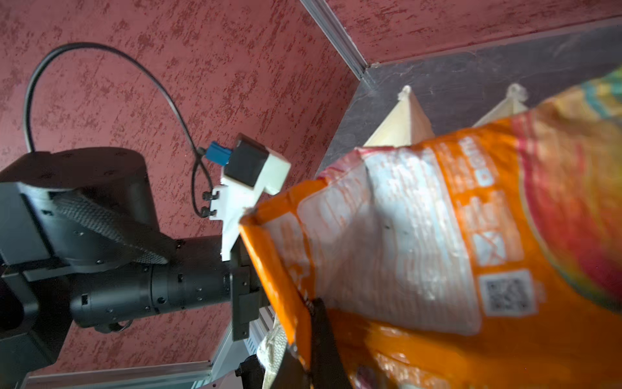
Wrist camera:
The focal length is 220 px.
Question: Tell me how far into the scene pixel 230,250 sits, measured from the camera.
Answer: 7.0 in

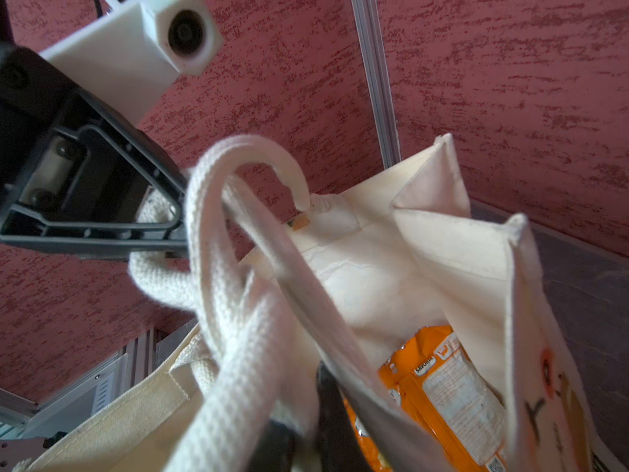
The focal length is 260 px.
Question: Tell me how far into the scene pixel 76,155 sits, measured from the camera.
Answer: 4.1 in

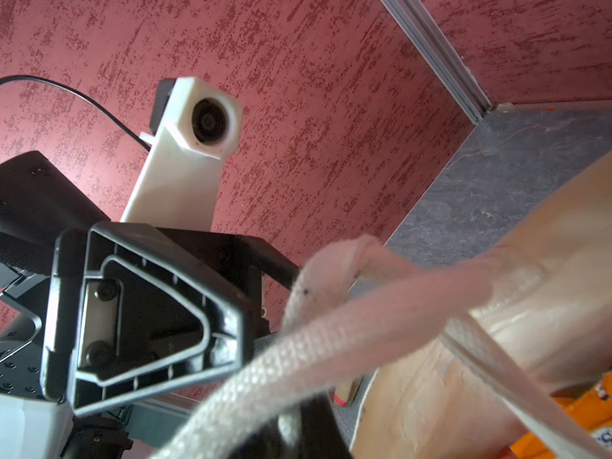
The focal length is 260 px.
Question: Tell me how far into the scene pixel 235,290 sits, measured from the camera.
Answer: 2.9 in

